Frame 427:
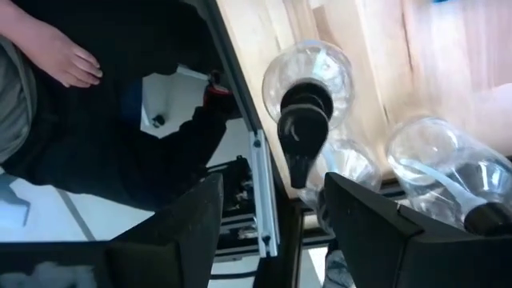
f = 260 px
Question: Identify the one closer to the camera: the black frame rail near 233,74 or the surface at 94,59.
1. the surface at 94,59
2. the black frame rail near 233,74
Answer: 2

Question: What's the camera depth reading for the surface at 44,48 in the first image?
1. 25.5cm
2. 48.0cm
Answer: 2

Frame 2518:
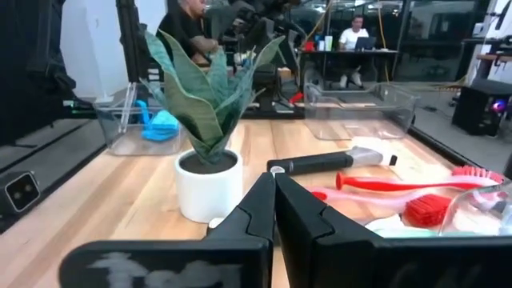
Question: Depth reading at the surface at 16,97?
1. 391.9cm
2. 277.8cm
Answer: 2

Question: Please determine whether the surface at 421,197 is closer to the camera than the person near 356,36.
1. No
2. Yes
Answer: 2

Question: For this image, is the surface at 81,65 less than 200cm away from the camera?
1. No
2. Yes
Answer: 1

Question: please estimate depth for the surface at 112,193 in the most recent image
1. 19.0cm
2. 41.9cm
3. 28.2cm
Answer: 2

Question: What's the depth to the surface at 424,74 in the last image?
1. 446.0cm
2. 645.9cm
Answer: 1

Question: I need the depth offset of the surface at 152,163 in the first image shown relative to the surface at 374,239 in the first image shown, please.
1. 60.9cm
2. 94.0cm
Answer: 1

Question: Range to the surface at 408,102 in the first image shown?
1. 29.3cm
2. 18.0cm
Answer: 1

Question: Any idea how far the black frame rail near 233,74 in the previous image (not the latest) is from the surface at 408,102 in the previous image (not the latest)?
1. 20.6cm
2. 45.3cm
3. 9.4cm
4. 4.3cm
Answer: 1

